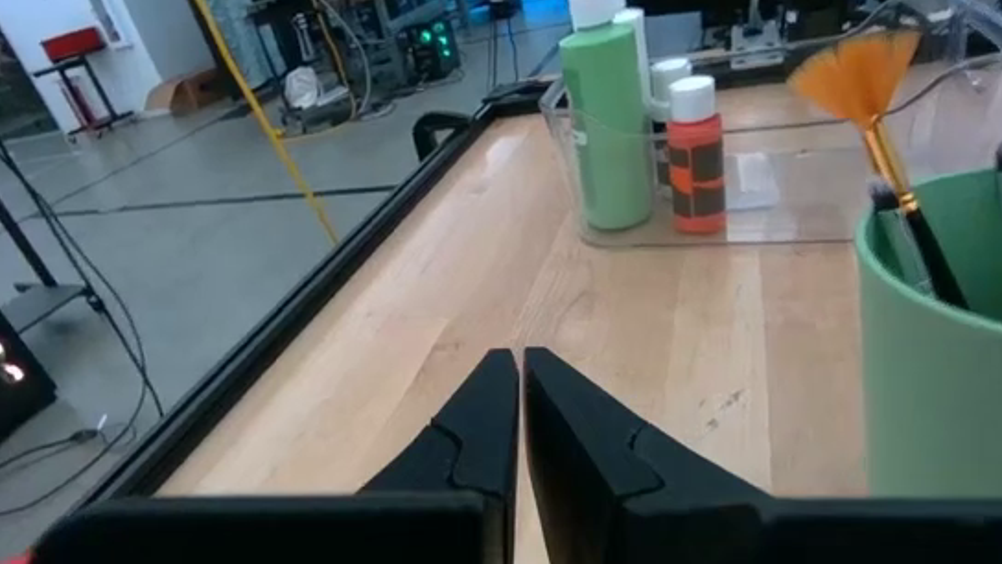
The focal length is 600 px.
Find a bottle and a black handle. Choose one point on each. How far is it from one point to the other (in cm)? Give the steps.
Bottle: at (697, 126), depth ≈ 37.9 cm
Black handle: at (942, 284), depth ≈ 16.9 cm
Gap across the image ≈ 9.5 cm
Depth gap = 37.9 - 16.9 = 21.0 cm
Total distance = sqrt(gap across the image^2 + depth gap^2) = sqrt(9.5^2 + 21.0^2) = 23.0 cm
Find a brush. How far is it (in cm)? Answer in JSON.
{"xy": [848, 80], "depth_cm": 16.5}
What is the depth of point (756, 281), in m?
0.362
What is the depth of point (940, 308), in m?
0.130
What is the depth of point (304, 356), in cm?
42.3
